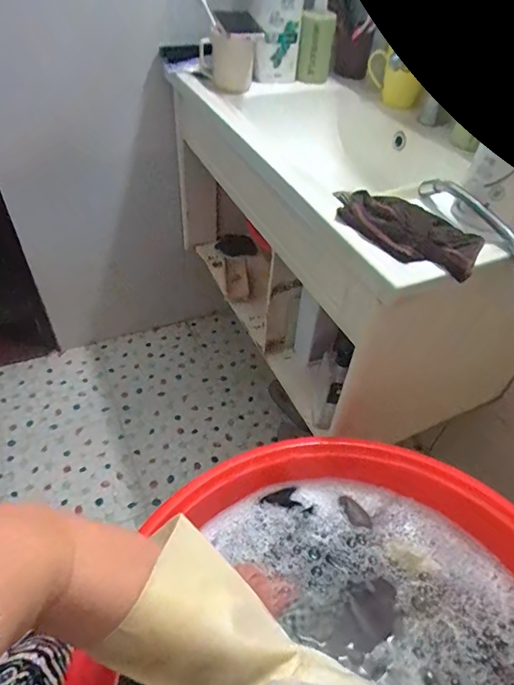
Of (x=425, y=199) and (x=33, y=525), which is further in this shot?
(x=425, y=199)

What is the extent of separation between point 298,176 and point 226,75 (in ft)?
0.890

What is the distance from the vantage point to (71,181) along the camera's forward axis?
45.44 inches

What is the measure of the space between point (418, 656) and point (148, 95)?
44.94 inches

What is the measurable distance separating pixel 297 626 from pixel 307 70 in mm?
1006

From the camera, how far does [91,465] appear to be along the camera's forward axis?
1.167 meters

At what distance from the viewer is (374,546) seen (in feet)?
1.770

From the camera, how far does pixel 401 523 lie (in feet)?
1.830

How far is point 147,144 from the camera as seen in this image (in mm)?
1176

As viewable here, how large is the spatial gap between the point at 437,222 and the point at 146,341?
1083 mm

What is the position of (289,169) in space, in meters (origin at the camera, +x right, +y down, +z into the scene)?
(0.076, -0.401, 1.045)

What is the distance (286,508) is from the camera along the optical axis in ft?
1.846

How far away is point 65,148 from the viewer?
3.473 ft

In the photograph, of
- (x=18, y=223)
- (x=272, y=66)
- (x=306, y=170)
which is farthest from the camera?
(x=18, y=223)

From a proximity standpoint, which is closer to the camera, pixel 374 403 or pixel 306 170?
pixel 374 403

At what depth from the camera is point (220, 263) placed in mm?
1289

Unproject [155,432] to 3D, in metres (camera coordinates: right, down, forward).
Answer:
(-0.281, 0.249, 1.248)

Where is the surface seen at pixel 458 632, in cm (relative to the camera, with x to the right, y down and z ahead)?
(21.6, 31.0, 48.3)

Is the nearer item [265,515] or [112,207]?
[265,515]

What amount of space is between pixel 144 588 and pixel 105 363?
3.862ft

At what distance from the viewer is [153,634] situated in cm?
30.0

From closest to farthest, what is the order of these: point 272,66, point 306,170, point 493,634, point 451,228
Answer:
point 493,634 → point 451,228 → point 272,66 → point 306,170

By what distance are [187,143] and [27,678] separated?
1.047 metres
